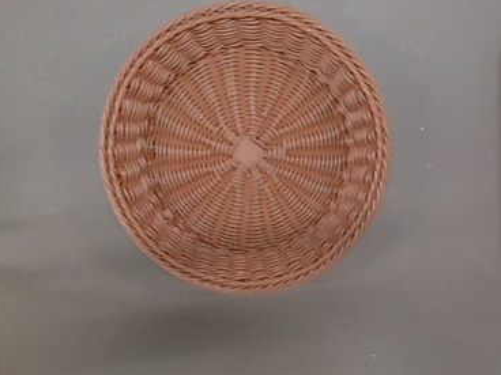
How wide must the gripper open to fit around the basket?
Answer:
11.4in.
